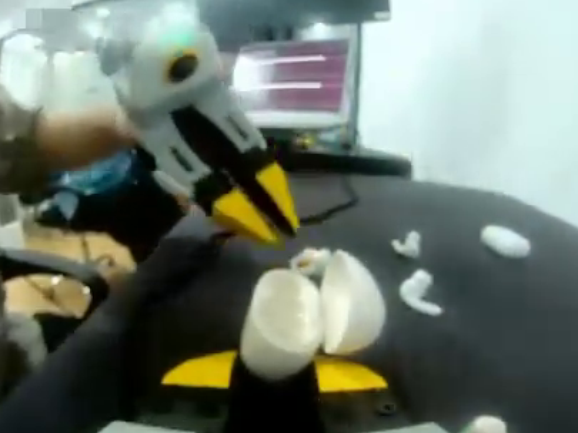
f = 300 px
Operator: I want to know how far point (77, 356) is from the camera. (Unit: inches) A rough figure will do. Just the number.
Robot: 4
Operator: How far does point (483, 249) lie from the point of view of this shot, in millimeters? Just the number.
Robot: 268
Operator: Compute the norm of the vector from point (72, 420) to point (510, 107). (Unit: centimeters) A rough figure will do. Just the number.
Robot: 94
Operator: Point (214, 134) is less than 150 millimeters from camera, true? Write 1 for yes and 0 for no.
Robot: 0
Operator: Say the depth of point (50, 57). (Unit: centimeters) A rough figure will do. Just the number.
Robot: 227
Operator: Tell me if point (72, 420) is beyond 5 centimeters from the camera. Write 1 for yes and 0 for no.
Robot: 1
